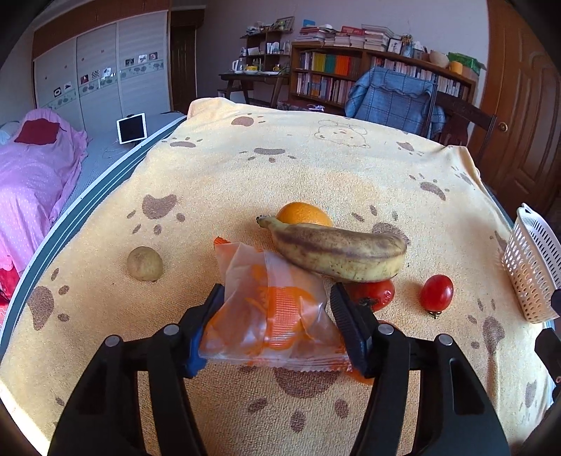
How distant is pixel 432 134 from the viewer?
2.946ft

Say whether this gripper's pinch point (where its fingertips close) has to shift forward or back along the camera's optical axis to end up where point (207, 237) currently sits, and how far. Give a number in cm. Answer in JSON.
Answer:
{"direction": "forward", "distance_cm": 4.4}

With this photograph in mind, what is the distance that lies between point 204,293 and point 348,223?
140 mm

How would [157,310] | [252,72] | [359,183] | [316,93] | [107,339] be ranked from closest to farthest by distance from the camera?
[107,339] → [157,310] → [359,183] → [316,93] → [252,72]

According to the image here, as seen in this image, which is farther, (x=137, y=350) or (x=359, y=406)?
(x=359, y=406)

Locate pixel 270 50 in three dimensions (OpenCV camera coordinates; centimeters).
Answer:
(-9.0, -204.1, 179.9)

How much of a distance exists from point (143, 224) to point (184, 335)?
0.501ft

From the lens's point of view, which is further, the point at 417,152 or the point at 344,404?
the point at 417,152

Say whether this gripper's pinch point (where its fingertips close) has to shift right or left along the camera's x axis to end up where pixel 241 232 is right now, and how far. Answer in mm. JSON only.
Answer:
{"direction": "left", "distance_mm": 31}

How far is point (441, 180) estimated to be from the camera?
10.76 inches

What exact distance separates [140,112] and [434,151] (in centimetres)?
367.6

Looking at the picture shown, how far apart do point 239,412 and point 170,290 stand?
0.313 feet

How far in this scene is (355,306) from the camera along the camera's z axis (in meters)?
0.09

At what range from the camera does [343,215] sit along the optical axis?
0.20 meters

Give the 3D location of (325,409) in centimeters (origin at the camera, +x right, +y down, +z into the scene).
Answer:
(2.7, 10.2, 9.0)

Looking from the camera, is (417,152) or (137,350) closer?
(137,350)

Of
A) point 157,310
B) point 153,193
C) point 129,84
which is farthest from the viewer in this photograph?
point 129,84

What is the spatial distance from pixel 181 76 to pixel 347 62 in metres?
4.37

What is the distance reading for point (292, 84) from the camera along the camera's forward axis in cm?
174.5

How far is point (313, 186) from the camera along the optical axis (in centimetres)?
22.4

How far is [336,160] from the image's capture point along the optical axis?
27.1 cm

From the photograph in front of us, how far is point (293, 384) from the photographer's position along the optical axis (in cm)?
10.2

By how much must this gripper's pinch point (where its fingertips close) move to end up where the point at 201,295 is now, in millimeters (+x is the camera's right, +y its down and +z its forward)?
(-53, 10, 8)

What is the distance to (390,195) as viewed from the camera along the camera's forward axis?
229 millimetres

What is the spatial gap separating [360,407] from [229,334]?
0.10 meters

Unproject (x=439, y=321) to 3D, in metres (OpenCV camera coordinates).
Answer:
(0.130, 0.073, 0.127)

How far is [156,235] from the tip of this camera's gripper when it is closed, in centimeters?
12.2
